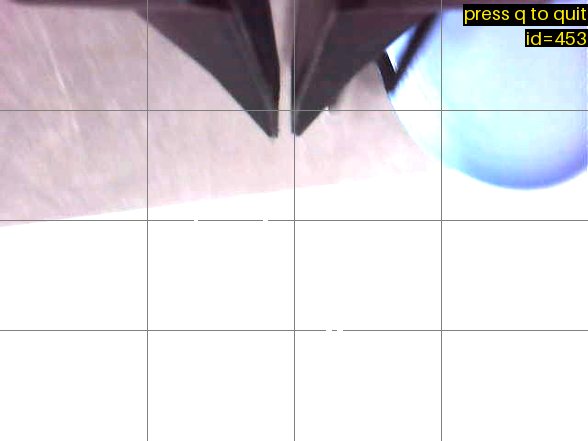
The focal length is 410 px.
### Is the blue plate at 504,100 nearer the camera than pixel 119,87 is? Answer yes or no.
Yes.

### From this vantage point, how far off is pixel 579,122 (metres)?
0.311 m.

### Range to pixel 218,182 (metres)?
0.653 m.

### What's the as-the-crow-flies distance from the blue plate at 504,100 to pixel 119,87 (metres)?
0.338 m.

